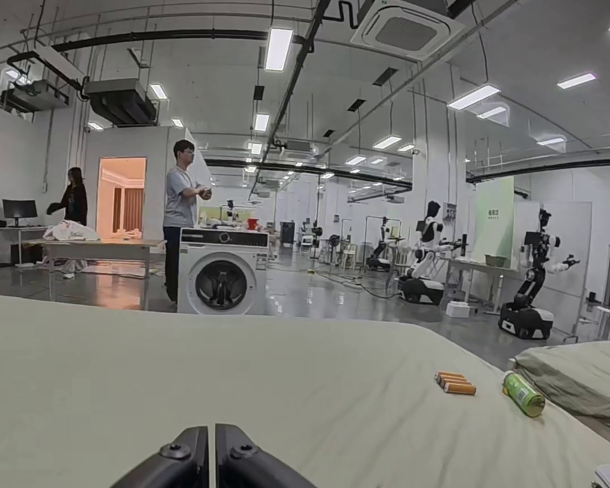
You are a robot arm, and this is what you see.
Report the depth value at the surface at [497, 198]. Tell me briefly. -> That's 4.9 meters.
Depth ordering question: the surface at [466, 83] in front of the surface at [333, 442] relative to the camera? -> No.
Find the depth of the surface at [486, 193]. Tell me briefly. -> It's roughly 5.3 meters from the lens.
